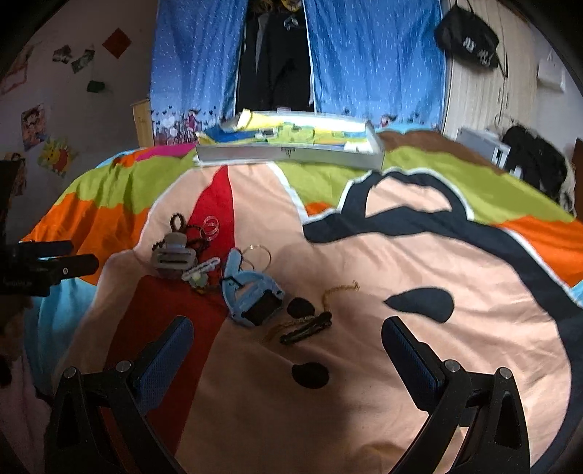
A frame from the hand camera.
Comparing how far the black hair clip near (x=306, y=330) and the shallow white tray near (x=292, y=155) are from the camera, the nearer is the black hair clip.
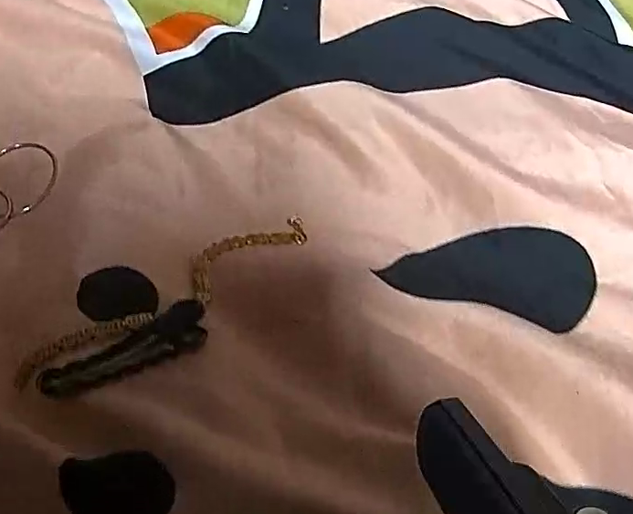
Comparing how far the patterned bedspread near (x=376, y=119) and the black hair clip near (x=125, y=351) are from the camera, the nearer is the black hair clip.
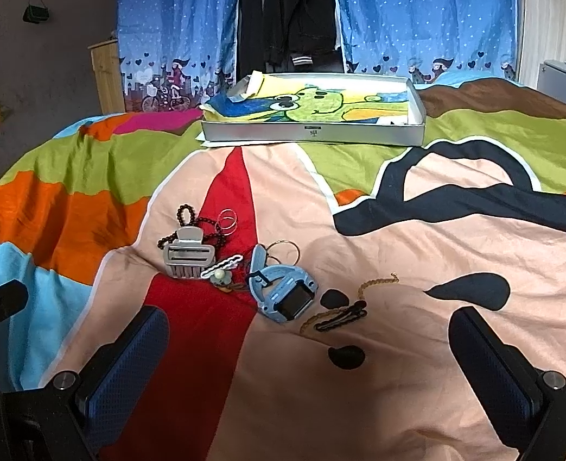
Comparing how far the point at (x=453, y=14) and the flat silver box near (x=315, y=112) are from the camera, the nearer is the flat silver box near (x=315, y=112).
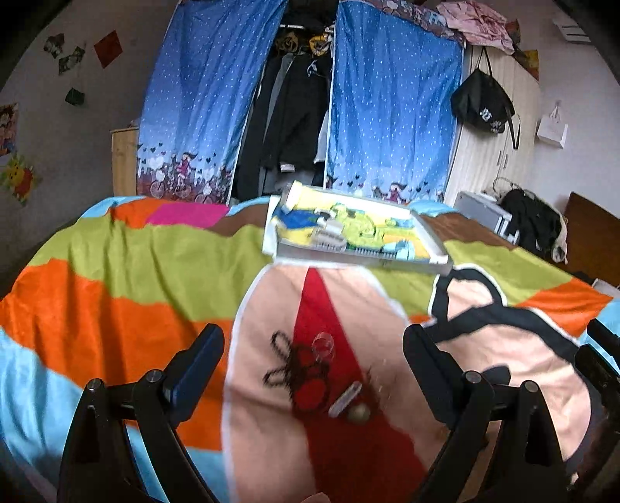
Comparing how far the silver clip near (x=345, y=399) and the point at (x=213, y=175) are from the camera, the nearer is the silver clip near (x=345, y=399).
